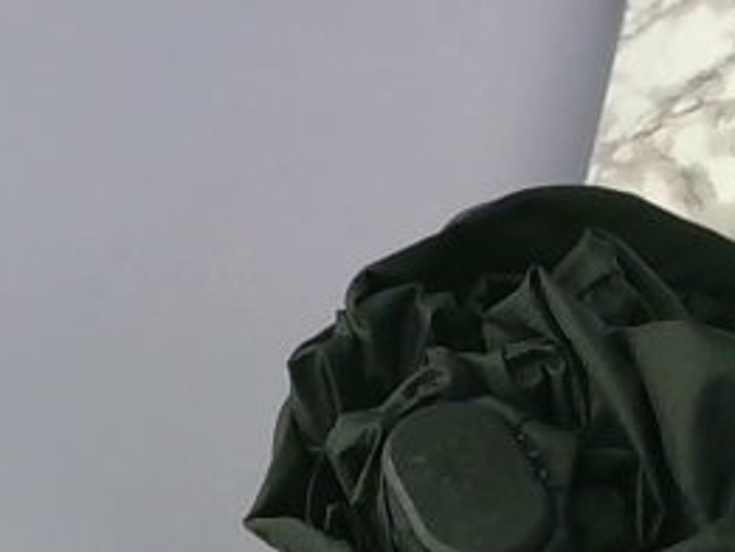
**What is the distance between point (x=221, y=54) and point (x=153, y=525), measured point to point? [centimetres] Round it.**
32 cm

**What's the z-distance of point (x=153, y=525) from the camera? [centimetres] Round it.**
76 cm

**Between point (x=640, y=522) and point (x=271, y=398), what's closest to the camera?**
Point (x=640, y=522)

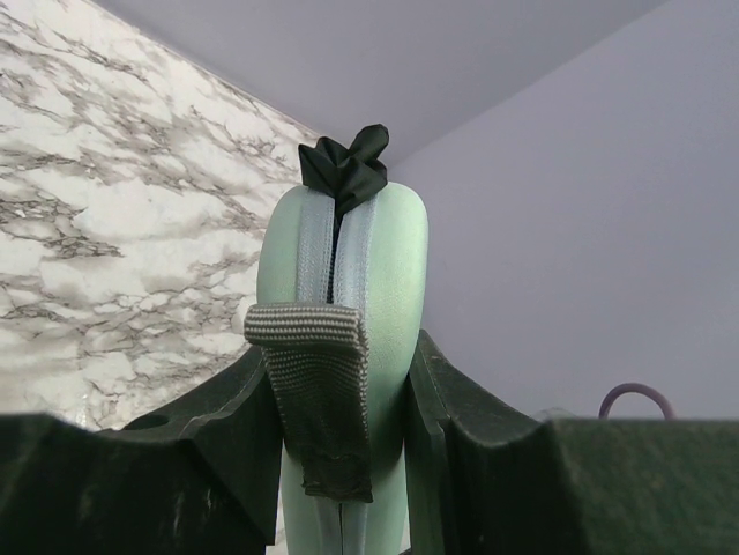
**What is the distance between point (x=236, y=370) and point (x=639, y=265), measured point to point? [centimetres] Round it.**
76 cm

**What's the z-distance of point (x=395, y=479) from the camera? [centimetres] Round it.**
13 cm

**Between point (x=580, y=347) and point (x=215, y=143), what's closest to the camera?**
Point (x=215, y=143)

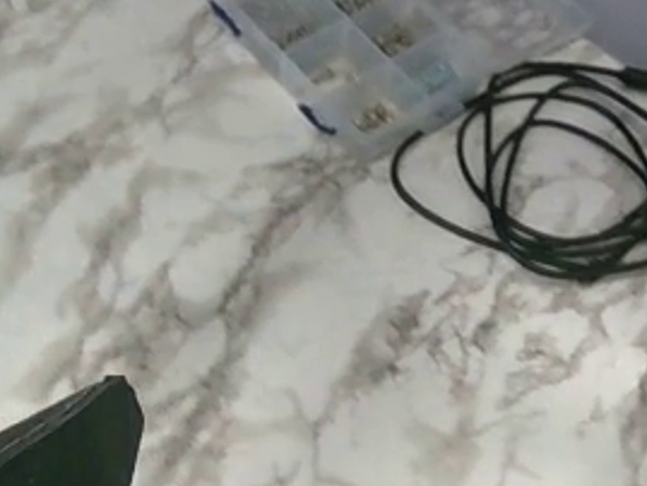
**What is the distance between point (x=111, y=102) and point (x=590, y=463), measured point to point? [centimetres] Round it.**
44 cm

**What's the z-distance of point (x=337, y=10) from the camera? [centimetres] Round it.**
78 cm

